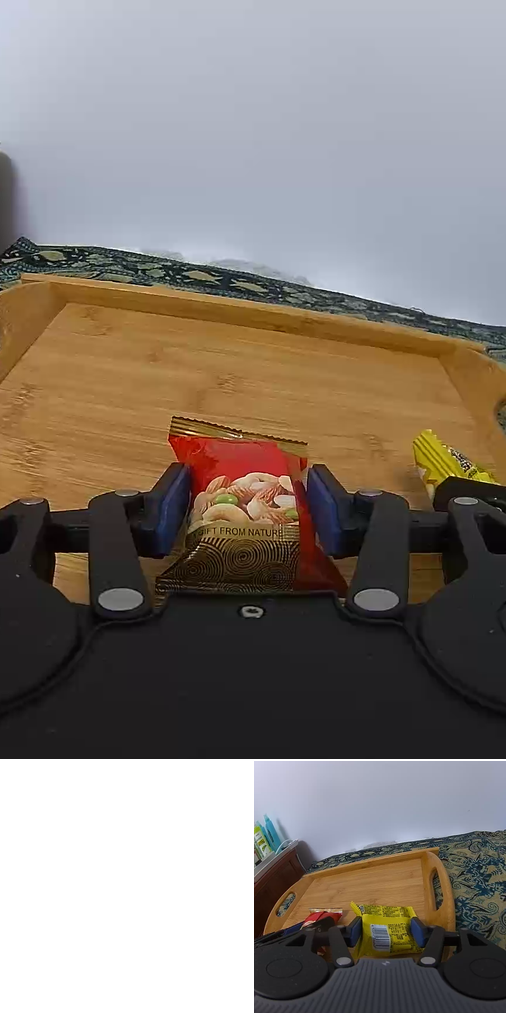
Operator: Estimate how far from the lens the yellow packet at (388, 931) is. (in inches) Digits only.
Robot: 5.1
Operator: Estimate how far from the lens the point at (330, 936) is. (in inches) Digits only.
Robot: 3.2
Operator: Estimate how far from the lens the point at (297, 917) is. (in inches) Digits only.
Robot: 10.9
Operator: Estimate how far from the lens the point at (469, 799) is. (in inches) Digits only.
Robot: 13.6
